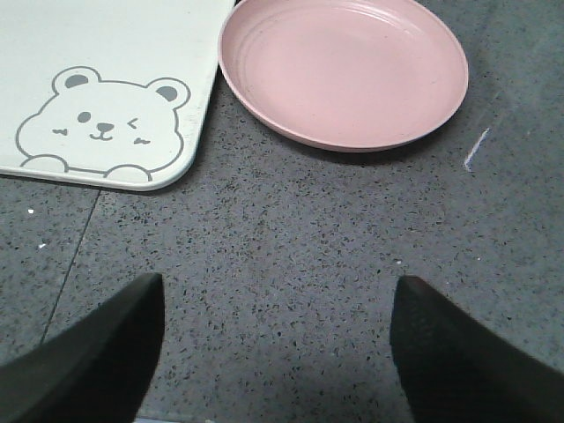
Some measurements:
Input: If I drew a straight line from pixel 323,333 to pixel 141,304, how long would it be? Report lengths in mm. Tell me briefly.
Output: The 3D distance between pixel 323,333 and pixel 141,304 comes to 174 millimeters.
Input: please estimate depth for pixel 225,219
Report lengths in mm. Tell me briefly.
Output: The camera sees pixel 225,219 at a depth of 290 millimeters.
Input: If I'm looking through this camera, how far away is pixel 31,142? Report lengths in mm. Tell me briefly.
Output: Looking through the camera, pixel 31,142 is about 307 millimeters away.
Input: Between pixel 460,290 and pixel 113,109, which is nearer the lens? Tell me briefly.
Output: From the camera's viewpoint, the closer of pixel 113,109 and pixel 460,290 is pixel 460,290.
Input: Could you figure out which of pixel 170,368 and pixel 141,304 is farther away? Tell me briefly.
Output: Depth comparison of pixel 170,368 and pixel 141,304: the farther is pixel 170,368.
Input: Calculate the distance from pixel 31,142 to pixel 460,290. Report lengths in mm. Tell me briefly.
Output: The distance from pixel 31,142 to pixel 460,290 is 305 millimeters.
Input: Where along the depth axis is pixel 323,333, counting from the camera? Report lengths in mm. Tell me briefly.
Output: The camera is separated from pixel 323,333 by 255 millimeters.
